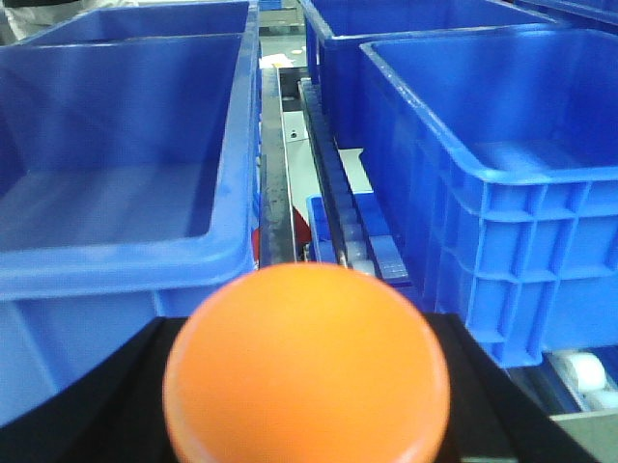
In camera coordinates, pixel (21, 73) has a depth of 61.7 centimetres.
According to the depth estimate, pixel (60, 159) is 66.6 centimetres from the camera.
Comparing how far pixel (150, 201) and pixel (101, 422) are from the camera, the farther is pixel (150, 201).
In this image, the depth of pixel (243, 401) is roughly 7.3 centimetres.
